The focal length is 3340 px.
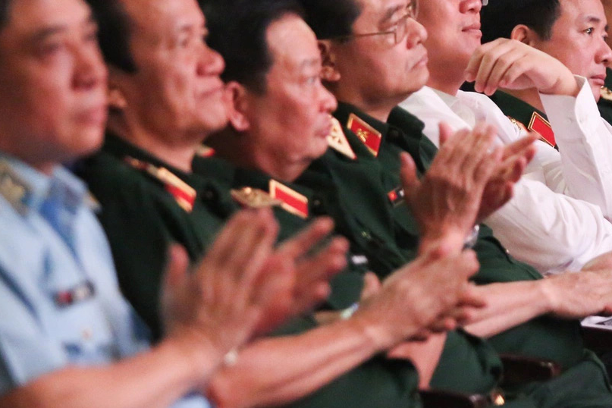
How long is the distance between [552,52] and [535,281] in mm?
1298

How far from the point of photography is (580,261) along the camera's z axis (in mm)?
6411

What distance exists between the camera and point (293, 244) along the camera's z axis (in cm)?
438

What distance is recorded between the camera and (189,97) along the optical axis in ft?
15.9

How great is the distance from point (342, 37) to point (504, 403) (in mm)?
749

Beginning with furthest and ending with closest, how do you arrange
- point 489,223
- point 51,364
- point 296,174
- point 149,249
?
point 489,223 > point 296,174 > point 149,249 > point 51,364

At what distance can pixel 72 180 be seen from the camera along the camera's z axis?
4.31 meters

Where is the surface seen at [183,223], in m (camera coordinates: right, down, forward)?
(-0.17, 0.03, 4.69)

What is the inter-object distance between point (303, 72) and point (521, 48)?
1595 mm

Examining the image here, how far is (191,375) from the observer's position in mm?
4060

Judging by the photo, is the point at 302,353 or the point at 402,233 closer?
the point at 302,353

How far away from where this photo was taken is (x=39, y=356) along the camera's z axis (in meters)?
3.90

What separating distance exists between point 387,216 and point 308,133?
1.66 feet

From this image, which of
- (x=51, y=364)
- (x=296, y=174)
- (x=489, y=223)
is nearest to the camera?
(x=51, y=364)

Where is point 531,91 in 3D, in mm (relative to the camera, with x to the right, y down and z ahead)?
(465, -232, 6876)

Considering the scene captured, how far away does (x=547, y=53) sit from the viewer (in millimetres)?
7074

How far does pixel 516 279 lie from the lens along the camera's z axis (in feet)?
20.4

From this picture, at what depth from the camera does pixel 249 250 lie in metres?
4.24

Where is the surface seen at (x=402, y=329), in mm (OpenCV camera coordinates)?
(141, 183, 4887)

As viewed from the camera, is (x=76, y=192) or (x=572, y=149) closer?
(x=76, y=192)

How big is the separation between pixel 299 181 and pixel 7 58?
162cm

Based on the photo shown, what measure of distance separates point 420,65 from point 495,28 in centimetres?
132

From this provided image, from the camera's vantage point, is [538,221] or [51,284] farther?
[538,221]
